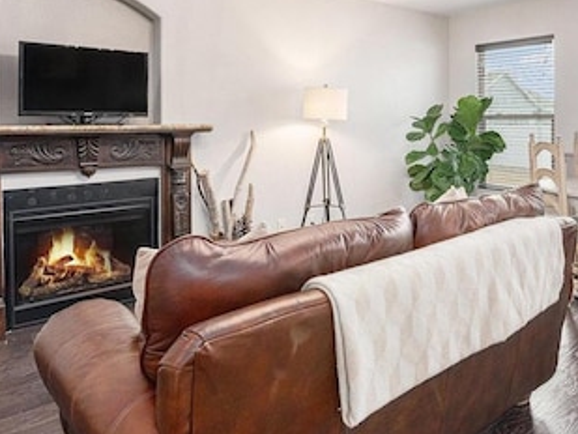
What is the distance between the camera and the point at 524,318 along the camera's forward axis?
2012mm

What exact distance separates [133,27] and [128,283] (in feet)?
5.99

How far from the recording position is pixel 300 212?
15.7 ft

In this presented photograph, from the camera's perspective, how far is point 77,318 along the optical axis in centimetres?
197

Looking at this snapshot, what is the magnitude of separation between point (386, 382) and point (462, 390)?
1.64 feet

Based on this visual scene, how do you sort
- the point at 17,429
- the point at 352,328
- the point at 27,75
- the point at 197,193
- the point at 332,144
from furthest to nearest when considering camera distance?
the point at 332,144
the point at 197,193
the point at 27,75
the point at 17,429
the point at 352,328

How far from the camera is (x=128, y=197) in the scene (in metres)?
3.85

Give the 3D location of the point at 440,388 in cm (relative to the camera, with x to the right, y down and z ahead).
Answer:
(51, 56, 180)

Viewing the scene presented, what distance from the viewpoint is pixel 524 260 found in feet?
6.58

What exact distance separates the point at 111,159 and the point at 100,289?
883 mm

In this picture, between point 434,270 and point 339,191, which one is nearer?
point 434,270

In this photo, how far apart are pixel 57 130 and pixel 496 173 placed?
430cm

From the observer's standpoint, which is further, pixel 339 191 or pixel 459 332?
pixel 339 191

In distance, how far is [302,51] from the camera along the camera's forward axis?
4607 millimetres

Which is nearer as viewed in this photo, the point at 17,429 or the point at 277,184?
the point at 17,429

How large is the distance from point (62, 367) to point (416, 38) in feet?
15.8

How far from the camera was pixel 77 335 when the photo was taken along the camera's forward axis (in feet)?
6.06

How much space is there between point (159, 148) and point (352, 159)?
195cm

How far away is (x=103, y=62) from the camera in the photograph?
3604mm

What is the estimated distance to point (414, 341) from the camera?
1630 millimetres

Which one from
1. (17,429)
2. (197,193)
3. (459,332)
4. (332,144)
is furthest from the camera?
(332,144)

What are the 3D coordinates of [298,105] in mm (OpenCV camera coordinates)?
(100, -990, 4645)

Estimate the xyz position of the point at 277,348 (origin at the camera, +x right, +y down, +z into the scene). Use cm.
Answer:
(-2, 31, 135)
